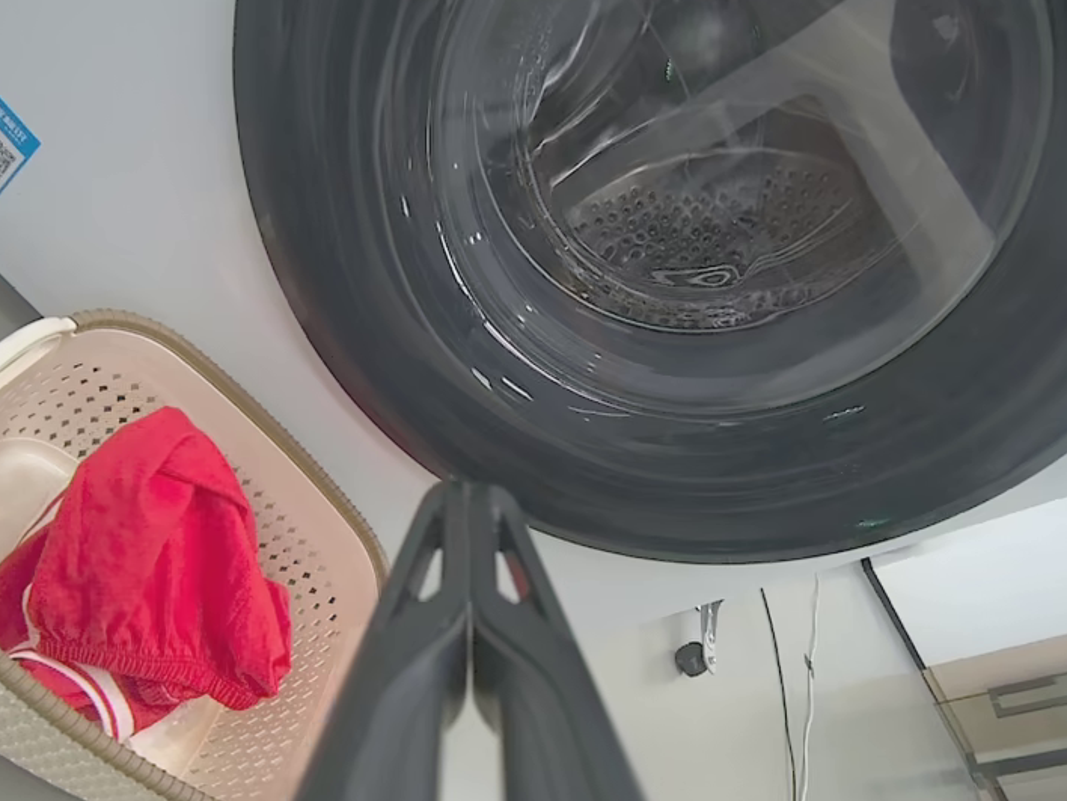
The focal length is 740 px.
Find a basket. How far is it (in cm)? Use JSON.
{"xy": [89, 368], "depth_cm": 42.4}
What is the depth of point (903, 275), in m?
0.396
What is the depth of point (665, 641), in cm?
131.6
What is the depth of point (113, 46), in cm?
38.7
